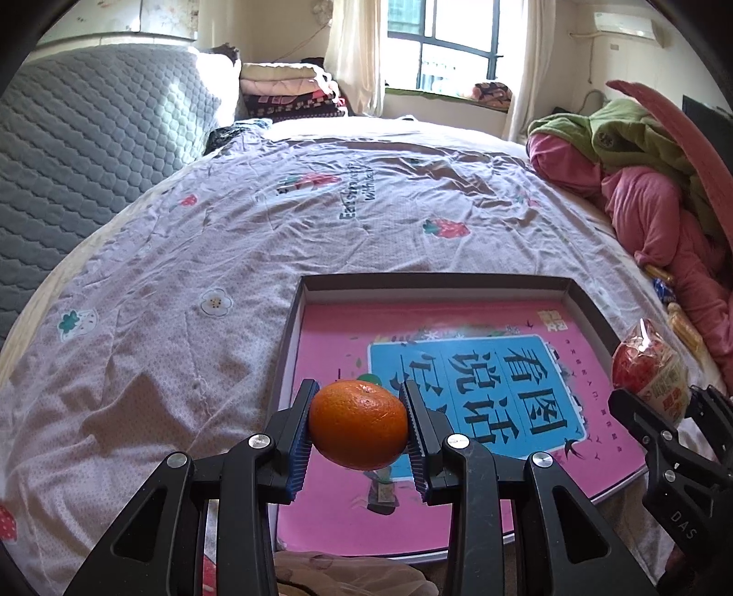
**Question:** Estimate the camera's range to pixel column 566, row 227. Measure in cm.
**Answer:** 42.3

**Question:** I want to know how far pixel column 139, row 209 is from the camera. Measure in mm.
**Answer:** 441

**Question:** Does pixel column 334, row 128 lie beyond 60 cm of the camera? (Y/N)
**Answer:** Y

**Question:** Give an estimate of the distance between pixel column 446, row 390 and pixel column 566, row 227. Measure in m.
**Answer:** 0.459

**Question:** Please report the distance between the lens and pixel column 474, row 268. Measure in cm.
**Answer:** 32.0

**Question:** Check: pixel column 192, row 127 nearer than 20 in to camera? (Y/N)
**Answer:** N

